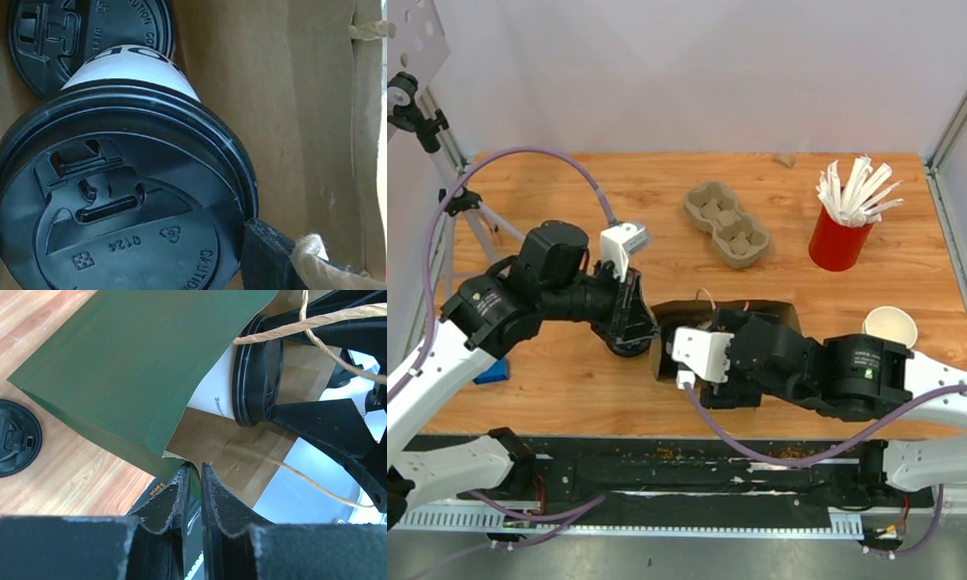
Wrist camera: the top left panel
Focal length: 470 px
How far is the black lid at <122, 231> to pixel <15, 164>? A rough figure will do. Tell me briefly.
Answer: Just about 4 centimetres.
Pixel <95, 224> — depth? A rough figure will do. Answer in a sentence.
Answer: I'd say 14 centimetres.
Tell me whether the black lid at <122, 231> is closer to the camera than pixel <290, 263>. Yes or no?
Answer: No.
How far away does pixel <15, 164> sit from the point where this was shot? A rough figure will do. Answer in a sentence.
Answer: I'd estimate 13 centimetres.
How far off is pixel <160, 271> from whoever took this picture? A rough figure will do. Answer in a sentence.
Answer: The camera is 14 centimetres from pixel <160, 271>.
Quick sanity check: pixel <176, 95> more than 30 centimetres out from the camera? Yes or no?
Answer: No.
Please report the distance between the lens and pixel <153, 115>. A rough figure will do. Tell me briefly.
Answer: About 13 centimetres.
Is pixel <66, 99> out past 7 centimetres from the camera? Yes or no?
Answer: Yes.
